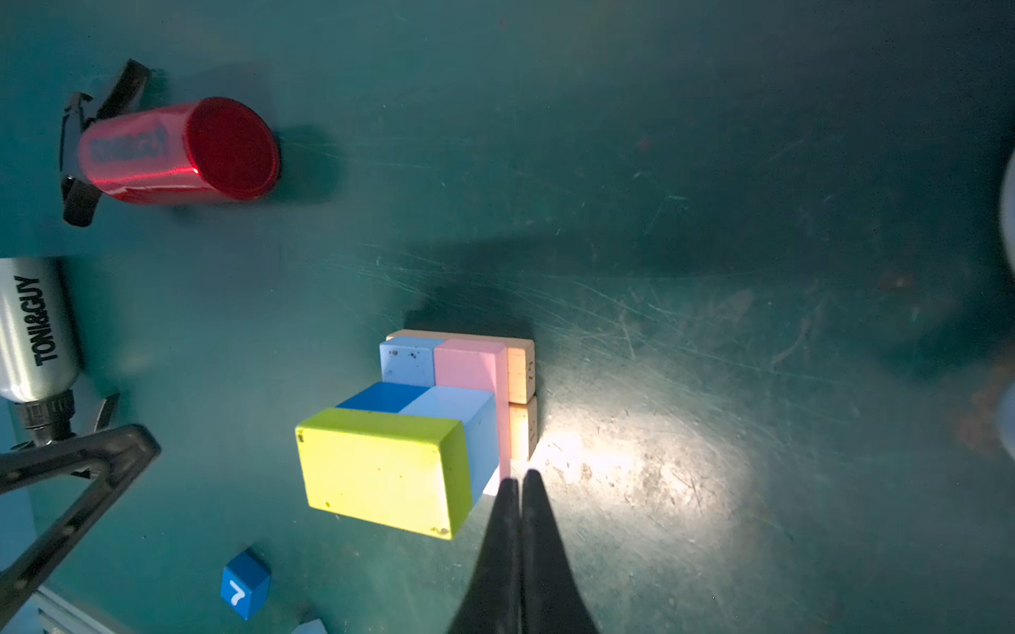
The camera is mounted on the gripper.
**What is the length of the yellow-green block at pixel (386, 465) at its widest or tallest, whichever is longer, in centimetres?**
About 6.0cm, I think.

**At what distance from the camera does the yellow-green block at pixel (386, 465) appear, in centimetres?**
Somewhere near 11.2cm.

